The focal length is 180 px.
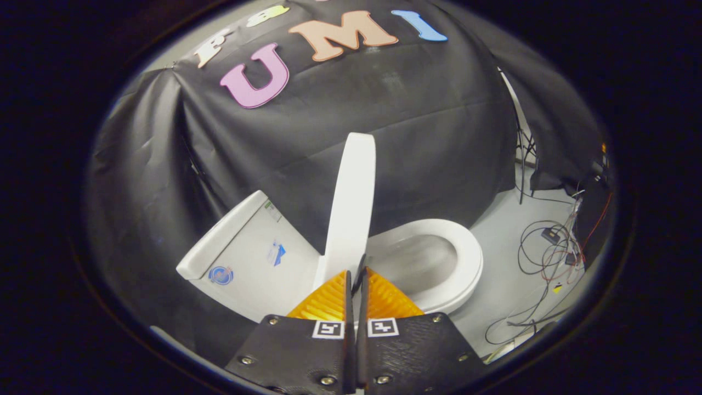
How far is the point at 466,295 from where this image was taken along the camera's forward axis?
28.3 centimetres

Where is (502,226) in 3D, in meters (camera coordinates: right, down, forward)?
(0.821, 0.140, 0.754)

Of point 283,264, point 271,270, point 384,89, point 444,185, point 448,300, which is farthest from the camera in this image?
point 444,185

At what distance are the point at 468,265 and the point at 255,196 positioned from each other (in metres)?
0.569

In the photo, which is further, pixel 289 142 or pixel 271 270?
pixel 289 142

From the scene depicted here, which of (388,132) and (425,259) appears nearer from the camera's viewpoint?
(425,259)

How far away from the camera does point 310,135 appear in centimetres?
62.0

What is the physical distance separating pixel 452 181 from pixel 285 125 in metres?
0.747

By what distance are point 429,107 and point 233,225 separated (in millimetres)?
758

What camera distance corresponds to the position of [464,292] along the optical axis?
28.2 centimetres

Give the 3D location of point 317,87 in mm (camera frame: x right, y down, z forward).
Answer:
(-140, -494, 517)

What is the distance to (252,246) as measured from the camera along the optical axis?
1.123 ft

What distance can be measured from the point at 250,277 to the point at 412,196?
2.248 ft

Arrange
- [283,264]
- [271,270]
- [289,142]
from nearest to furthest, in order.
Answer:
[271,270]
[283,264]
[289,142]

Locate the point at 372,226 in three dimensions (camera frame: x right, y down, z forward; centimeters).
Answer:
(7.8, 12.0, 83.3)

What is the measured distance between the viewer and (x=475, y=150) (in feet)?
2.070

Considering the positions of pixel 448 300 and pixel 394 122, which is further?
pixel 394 122

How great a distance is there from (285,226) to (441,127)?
699mm

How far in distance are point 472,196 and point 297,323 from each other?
930 mm

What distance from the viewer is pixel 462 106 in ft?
1.728

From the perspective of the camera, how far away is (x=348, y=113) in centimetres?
58.0

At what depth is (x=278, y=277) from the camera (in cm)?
36.8

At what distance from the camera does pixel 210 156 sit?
0.527m
